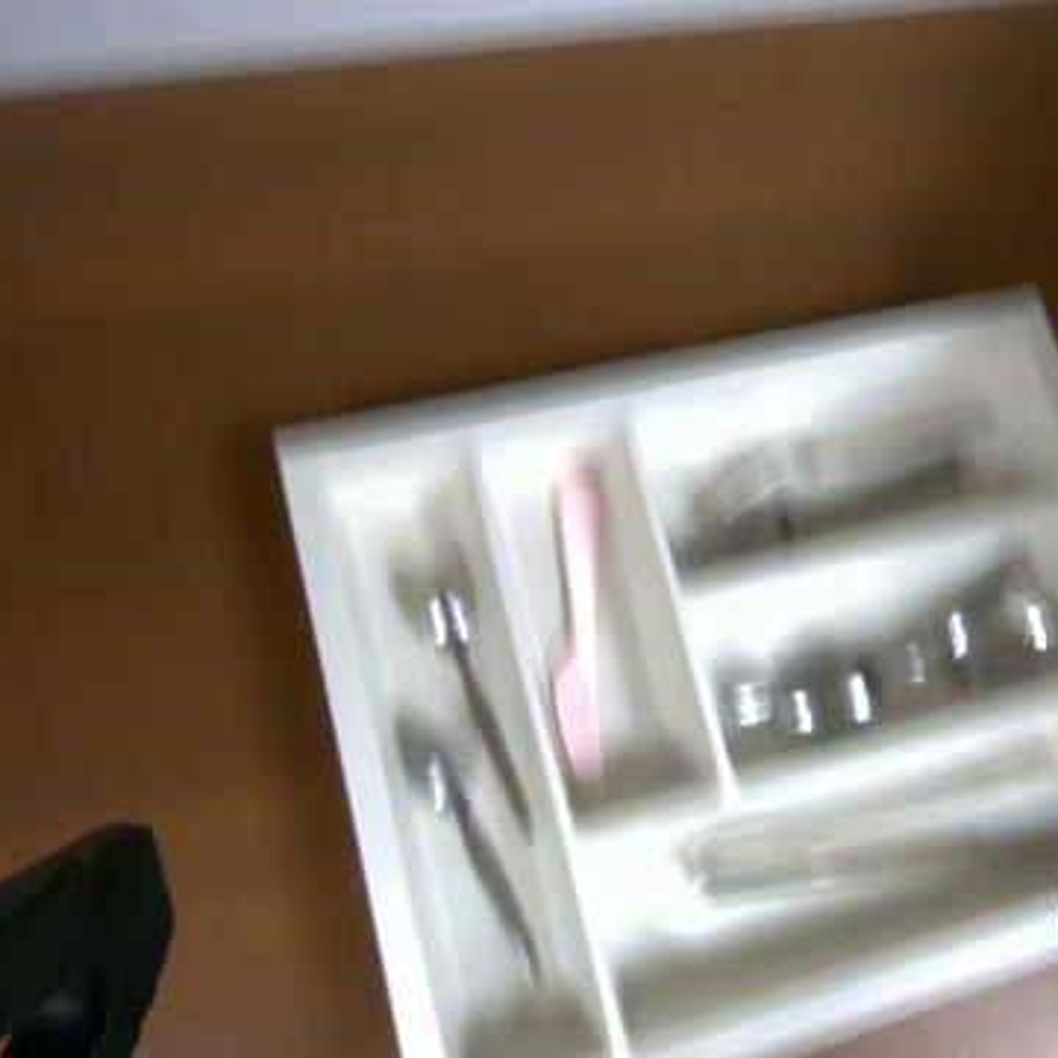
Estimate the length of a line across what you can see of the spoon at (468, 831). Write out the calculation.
Real span ≈ 13.5 cm
Opposite edges: (403, 716), (536, 951)
Apparent span = √((536 - 403)² + (951 - 716)²) = 270 px
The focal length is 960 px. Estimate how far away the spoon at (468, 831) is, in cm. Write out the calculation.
Distance from the camera = focal length × real span / apparent span = 960 × 13.5 / 270 = 48.0 cm
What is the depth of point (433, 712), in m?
0.50
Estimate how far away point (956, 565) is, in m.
0.55
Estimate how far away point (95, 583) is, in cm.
48.7
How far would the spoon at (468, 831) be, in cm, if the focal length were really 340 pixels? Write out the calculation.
Distance from the camera = focal length × real span / apparent span = 340 × 13.5 / 270 = 17.0 cm
